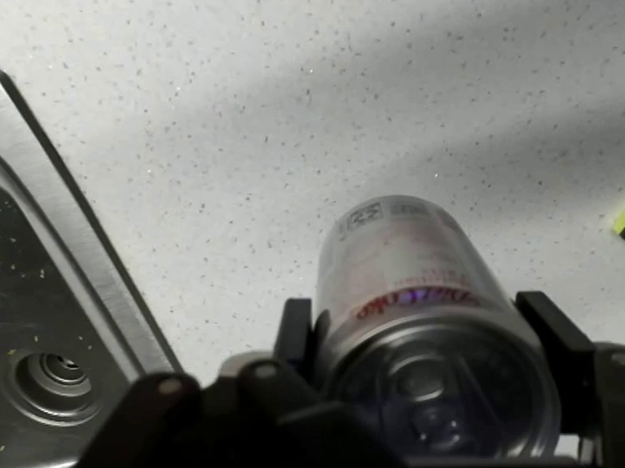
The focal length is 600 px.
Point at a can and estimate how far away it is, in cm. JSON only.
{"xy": [431, 360], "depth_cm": 13.7}
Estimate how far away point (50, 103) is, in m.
0.37
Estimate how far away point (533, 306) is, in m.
0.15
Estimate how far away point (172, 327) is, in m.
0.46
